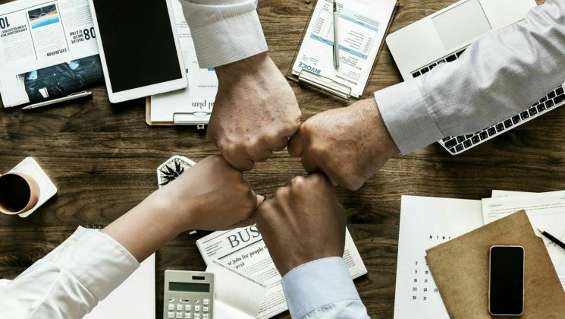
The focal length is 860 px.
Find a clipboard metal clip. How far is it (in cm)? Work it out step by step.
Pixel: (324, 84)
Edge pixels: (298, 74), (350, 94)
Size in the image = sqrt((350 - 298)**2 + (94 - 74)**2) = 56 px
True size ~ 10.8 cm
Depth = focal length * true size / size in the image = 860 * 10.8 / 56 = 165.9 cm
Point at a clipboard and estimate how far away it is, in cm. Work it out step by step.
Pixel: (179, 118)
Edge pixels: (145, 114), (208, 121)
Size in the image = sqrt((208 - 145)**2 + (121 - 114)**2) = 63 px
True size ~ 12.3 cm
Depth = focal length * true size / size in the image = 860 * 12.3 / 63 = 167.9 cm
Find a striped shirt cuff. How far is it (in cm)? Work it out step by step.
Pixel: (228, 40)
Edge pixels: (196, 49), (262, 30)
Size in the image = sqrt((262 - 196)**2 + (49 - 30)**2) = 69 px
True size ~ 12.3 cm
Depth = focal length * true size / size in the image = 860 * 12.3 / 69 = 153.3 cm
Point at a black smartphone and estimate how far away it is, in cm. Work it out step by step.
Pixel: (506, 280)
Edge pixels: (505, 315), (506, 246)
Size in the image = sqrt((506 - 505)**2 + (315 - 246)**2) = 69 px
True size ~ 12.9 cm
Depth = focal length * true size / size in the image = 860 * 12.9 / 69 = 160.8 cm
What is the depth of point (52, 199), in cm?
169.4
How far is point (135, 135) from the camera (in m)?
1.685
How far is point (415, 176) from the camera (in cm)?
165.0
